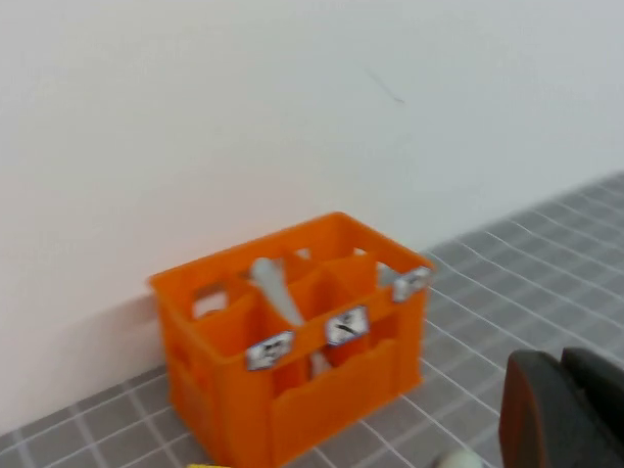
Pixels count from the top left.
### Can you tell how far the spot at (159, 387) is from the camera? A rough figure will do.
approximately 23 in

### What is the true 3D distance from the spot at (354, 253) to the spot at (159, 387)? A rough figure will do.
approximately 9 in

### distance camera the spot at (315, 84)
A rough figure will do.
approximately 23 in

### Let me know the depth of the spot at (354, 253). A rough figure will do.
approximately 23 in

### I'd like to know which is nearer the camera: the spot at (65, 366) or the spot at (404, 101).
the spot at (65, 366)

